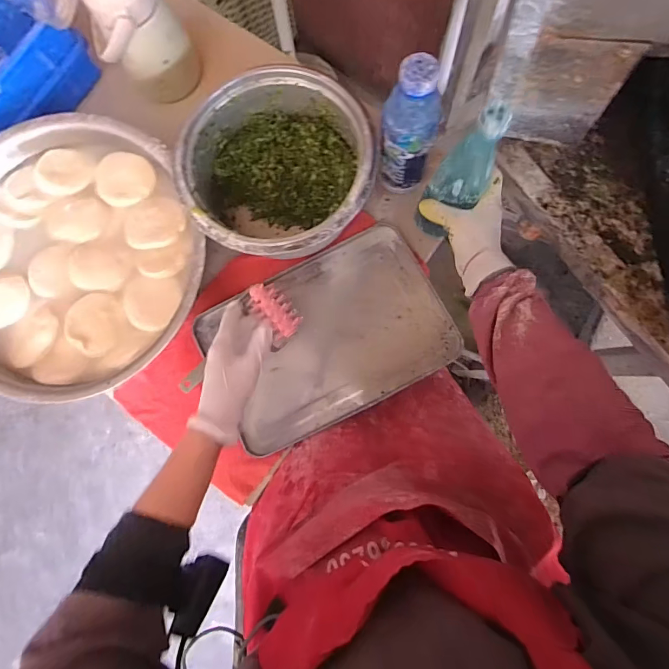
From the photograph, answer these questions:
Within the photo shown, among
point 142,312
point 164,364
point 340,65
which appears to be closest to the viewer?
point 142,312

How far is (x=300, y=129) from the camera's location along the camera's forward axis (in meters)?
0.59

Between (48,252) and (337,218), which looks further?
(48,252)

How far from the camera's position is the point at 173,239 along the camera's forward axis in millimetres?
544

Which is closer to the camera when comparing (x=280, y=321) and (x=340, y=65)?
(x=280, y=321)

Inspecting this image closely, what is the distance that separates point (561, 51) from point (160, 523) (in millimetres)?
568

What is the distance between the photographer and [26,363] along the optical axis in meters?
0.55

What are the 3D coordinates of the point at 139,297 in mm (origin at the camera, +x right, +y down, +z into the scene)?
(-264, -50, 547)

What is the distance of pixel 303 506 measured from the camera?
0.52 meters

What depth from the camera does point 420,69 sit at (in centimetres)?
41.5

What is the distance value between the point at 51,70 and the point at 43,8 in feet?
0.30

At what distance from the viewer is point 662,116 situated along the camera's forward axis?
1.437 feet

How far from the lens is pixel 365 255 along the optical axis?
609 millimetres

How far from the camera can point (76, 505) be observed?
136.5cm

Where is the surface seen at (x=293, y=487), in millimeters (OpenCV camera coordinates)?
(-55, 207, 545)

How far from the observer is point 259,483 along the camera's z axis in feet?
1.91

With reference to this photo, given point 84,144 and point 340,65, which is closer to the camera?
point 84,144

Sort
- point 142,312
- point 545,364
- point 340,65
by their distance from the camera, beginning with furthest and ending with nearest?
point 340,65 → point 142,312 → point 545,364

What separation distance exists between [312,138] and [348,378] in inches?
13.99

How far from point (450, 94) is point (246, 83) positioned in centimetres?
78.0

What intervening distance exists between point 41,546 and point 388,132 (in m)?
1.72

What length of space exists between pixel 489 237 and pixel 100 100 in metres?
0.69

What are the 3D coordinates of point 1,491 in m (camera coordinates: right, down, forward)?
(-1.168, 0.552, 1.416)
